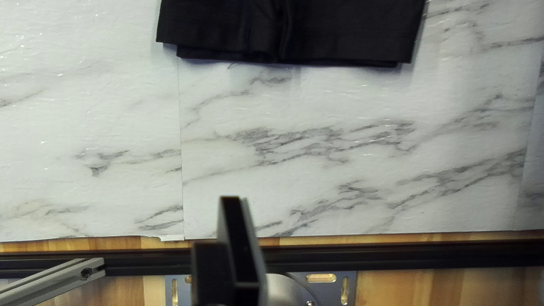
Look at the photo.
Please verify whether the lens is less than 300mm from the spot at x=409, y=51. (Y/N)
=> N
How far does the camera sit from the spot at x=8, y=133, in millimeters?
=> 479mm
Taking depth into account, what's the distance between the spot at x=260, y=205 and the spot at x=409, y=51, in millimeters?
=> 179mm
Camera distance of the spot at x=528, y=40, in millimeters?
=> 531mm
